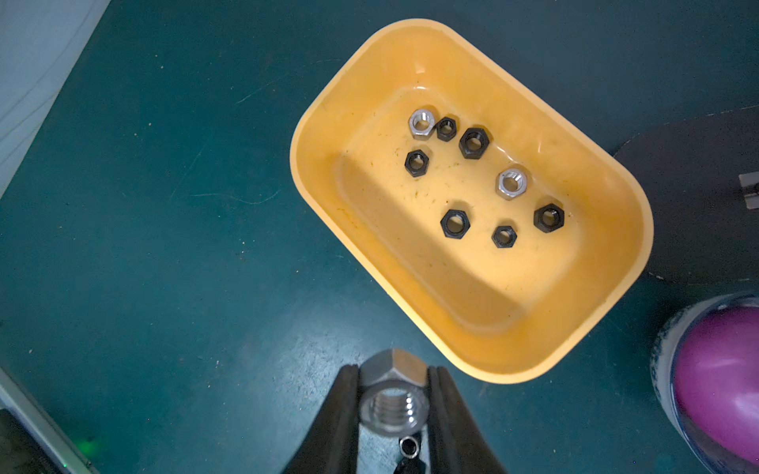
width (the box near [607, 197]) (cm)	16
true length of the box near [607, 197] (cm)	24
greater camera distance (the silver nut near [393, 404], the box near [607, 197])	box
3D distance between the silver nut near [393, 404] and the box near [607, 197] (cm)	21
